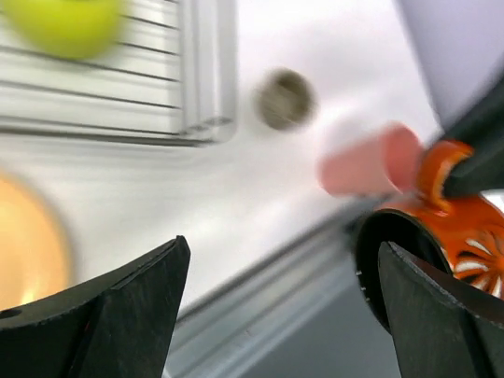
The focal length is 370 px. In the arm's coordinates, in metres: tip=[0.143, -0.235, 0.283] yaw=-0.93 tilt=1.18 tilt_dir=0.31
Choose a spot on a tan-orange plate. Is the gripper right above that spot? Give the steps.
Tan-orange plate: pixel (34, 244)
Going straight down, the gripper lands at: (123, 258)
Gap right in the image ≈ -0.076 m
Gap up in the image ≈ 0.010 m
Image right, in the arm's axes = (cos(yaw), sin(yaw)) = (cos(-0.93), sin(-0.93)) = (0.598, -0.802)
Image up, in the arm's axes = (-sin(yaw), cos(yaw)) = (0.802, 0.598)
Move = gap right · image right + gap up · image up = -0.076 · (0.598, -0.802) + 0.010 · (0.802, 0.598) = (-0.037, 0.067) m
New position = tip + move = (0.143, -0.235) + (-0.037, 0.067) = (0.106, -0.168) m
Distance to move = √((-0.037)² + 0.067²) = 0.077 m
Lined up (within 0.02 m)? 0.077 ≥ 0.02, so no
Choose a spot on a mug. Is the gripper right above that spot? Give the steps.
Mug: pixel (463, 234)
Going straight down, the gripper lands at: (123, 258)
Gap right in the image ≈ 0.063 m
Gap up in the image ≈ 0.006 m
Image right, in the arm's axes = (cos(yaw), sin(yaw)) = (cos(-0.93), sin(-0.93)) = (0.598, -0.802)
Image up, in the arm's axes = (-sin(yaw), cos(yaw)) = (0.802, 0.598)
Move = gap right · image right + gap up · image up = 0.063 · (0.598, -0.802) + 0.006 · (0.802, 0.598) = (0.042, -0.047) m
New position = tip + move = (0.143, -0.235) + (0.042, -0.047) = (0.185, -0.282) m
Distance to move = √(0.042² + (-0.047)²) = 0.063 m
Lined up (within 0.02 m)? 0.063 ≥ 0.02, so no
